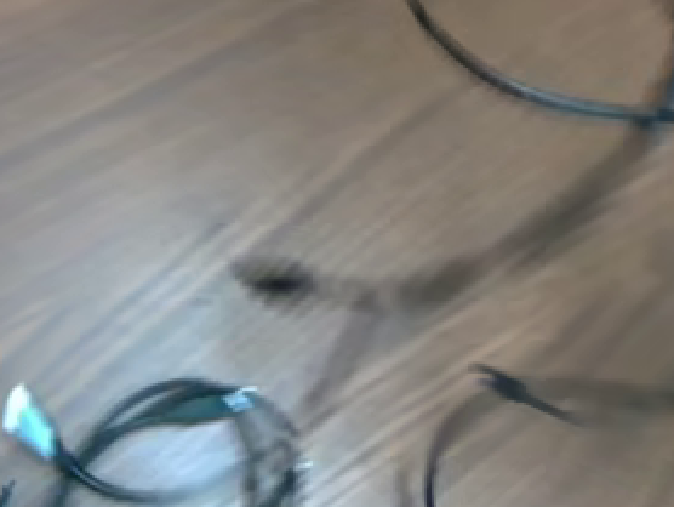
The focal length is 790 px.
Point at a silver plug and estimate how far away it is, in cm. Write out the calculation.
Pixel: (27, 420)
Opposite edges: (7, 399), (52, 456)
Span in the image = sqrt((52 - 7)^2 + (456 - 399)^2) = 73 px
Real span: about 3.7 cm
Distance from the camera = focal length * real span / span in the image = 790 * 3.7 / 73 = 40.0 cm
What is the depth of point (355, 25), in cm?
53.6
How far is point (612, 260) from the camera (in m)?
0.535
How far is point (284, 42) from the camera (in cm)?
51.5
